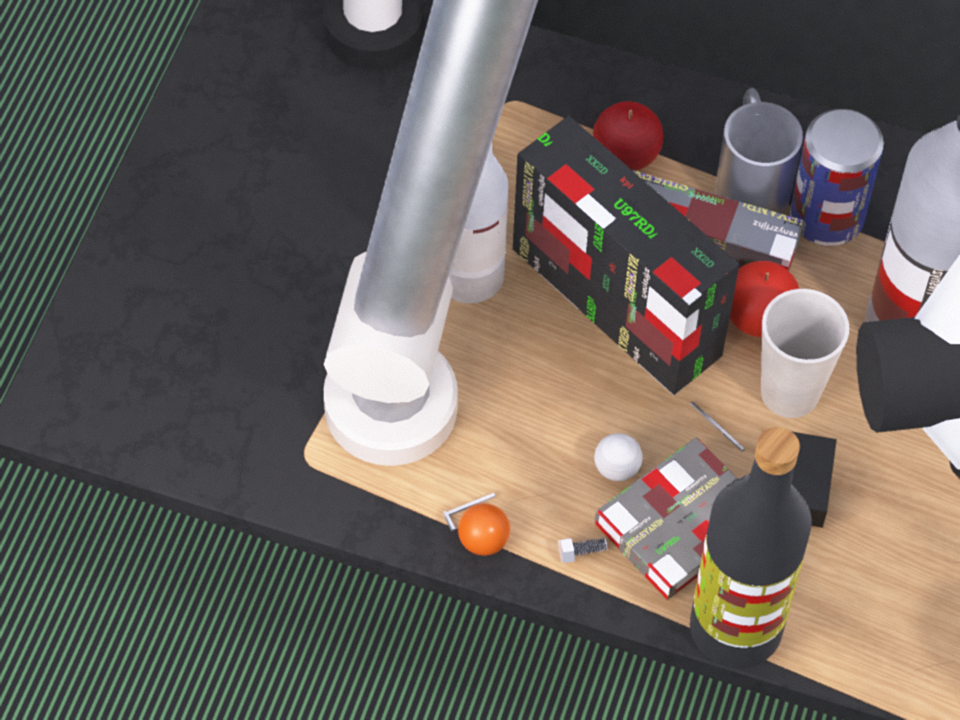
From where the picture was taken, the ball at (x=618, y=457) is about two hundred twenty centimetres away.
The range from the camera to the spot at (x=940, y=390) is one hundred seventy-eight centimetres.
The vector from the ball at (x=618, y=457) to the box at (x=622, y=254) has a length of seventeen centimetres.
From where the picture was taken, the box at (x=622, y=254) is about two hundred eighteen centimetres away.
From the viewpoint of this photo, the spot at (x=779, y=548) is one hundred ninety-seven centimetres away.
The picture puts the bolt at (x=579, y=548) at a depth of two hundred eighteen centimetres.
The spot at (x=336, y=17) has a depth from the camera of two hundred forty-three centimetres.
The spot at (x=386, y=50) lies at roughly two hundred forty-two centimetres from the camera.
